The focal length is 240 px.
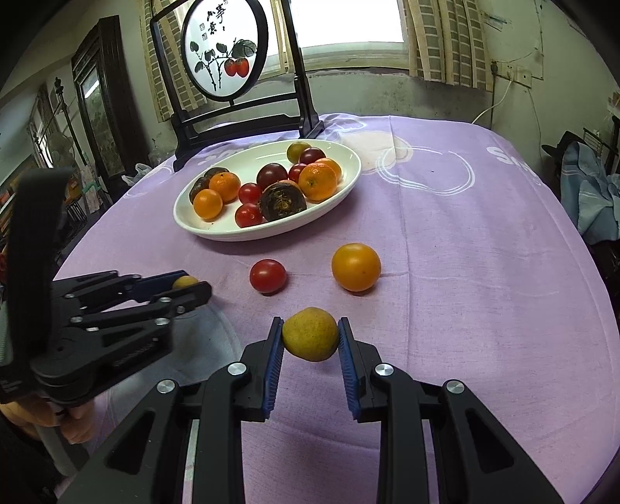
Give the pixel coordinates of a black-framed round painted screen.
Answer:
(224, 50)

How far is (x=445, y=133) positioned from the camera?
37.5cm

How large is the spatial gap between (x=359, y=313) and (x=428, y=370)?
0.068 m

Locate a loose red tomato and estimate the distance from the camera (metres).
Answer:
(268, 276), 0.193 metres

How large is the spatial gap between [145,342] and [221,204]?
0.225 m

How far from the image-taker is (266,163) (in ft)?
1.234

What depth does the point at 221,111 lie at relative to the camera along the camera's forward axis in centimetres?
44.4

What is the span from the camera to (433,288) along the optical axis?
176 mm

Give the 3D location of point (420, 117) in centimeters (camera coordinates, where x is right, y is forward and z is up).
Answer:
(48.8, 83.7, 65.2)

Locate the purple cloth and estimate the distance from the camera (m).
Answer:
(484,291), 0.161 m

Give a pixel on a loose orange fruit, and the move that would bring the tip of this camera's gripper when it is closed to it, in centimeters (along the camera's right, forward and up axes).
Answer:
[355,267], offset (3.2, 4.5, 3.4)

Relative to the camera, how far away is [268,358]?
0.085 m

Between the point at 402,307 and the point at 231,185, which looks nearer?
the point at 402,307

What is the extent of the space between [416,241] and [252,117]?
1.176 m

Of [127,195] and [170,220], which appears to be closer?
[170,220]

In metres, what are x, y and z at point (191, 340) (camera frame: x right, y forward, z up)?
(-0.104, 0.180, -0.066)

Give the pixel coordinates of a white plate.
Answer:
(341, 185)

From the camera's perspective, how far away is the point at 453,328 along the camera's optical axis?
14.9 centimetres

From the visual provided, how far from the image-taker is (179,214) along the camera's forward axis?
26.8 cm

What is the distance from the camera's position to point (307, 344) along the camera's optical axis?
0.333 feet

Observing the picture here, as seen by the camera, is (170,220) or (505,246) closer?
(505,246)

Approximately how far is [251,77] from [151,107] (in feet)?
4.397
